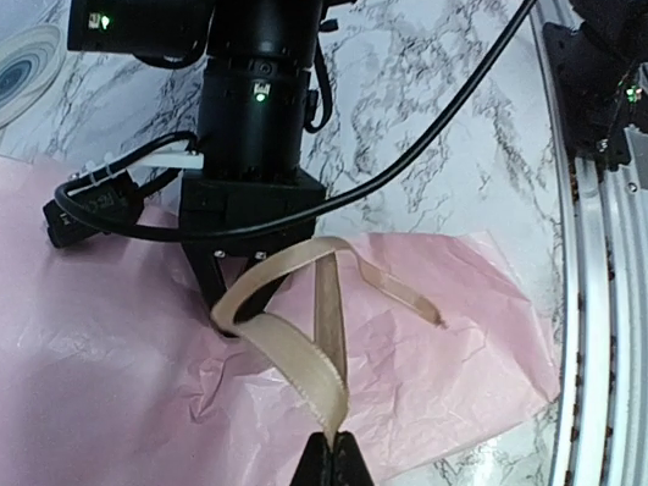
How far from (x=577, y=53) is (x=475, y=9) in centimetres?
14.2

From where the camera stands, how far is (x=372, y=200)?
0.297 metres

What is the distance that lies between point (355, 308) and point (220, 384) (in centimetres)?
9.0

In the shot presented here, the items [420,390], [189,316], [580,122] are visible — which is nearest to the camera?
[420,390]

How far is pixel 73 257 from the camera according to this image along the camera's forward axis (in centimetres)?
20.3

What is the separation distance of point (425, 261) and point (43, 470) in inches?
9.78

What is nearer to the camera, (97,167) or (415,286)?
(97,167)

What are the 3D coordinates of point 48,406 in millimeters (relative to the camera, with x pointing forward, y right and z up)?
(168, -142, -84)

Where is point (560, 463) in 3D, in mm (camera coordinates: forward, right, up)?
(212, 154, -145)

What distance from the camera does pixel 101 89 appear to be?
37.5cm

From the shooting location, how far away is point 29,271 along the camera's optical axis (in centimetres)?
17.9

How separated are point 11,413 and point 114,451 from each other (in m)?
0.061

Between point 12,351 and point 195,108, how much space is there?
261 millimetres

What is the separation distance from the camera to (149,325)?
0.212 meters

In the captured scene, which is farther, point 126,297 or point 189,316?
point 189,316

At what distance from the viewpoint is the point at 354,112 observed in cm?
33.4

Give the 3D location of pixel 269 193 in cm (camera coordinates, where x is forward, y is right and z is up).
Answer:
(18.0, -2.4, 2.2)

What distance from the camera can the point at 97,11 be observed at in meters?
0.135

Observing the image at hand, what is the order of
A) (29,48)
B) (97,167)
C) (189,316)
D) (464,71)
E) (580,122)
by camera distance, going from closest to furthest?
(97,167), (189,316), (580,122), (464,71), (29,48)

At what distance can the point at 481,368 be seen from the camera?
0.211 m

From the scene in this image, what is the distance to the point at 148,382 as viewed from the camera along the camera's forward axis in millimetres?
199

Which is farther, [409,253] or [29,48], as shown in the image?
[29,48]
